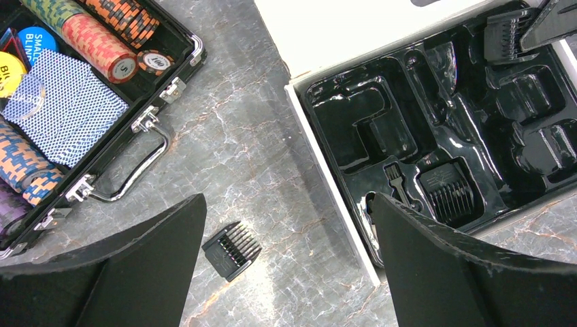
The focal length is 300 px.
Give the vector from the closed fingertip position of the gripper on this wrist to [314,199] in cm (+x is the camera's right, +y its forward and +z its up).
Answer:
(2.6, 18.3, -2.0)

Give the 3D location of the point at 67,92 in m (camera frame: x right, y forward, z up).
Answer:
(-0.241, 0.311, 0.077)

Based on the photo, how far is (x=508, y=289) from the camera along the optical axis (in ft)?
0.188

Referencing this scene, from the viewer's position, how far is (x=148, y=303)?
0.089 m

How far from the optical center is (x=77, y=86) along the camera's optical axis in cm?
31.3

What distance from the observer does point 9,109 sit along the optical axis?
310 millimetres

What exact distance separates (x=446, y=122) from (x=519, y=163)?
3.53 inches

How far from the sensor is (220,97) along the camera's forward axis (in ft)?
1.122

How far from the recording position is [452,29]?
0.986 ft

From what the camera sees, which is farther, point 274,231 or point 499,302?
point 274,231

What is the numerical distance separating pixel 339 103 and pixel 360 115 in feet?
0.088

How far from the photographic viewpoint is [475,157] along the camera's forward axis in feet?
0.941

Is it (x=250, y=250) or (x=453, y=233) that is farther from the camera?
(x=250, y=250)

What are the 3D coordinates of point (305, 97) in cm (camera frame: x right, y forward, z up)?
(1.1, 28.8, 6.6)

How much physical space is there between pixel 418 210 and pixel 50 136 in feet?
1.256

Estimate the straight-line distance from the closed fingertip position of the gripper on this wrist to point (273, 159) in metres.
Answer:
0.189

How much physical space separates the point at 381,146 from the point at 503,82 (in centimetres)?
14.0

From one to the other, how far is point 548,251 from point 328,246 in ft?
0.815

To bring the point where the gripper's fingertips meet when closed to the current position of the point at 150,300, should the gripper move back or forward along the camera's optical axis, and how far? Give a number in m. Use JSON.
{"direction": "back", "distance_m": 0.059}

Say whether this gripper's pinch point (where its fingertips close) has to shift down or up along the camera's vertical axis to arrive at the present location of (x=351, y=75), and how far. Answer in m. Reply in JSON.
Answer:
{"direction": "up", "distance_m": 0.110}

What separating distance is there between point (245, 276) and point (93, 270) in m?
0.277

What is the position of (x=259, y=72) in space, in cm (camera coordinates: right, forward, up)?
(-4.0, 34.5, 10.8)

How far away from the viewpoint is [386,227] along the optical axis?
129 millimetres

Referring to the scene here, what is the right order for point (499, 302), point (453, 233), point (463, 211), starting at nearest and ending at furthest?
point (499, 302), point (453, 233), point (463, 211)

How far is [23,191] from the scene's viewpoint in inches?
11.36

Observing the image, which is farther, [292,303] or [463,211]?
[292,303]

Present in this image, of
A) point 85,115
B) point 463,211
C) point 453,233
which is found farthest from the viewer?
point 85,115
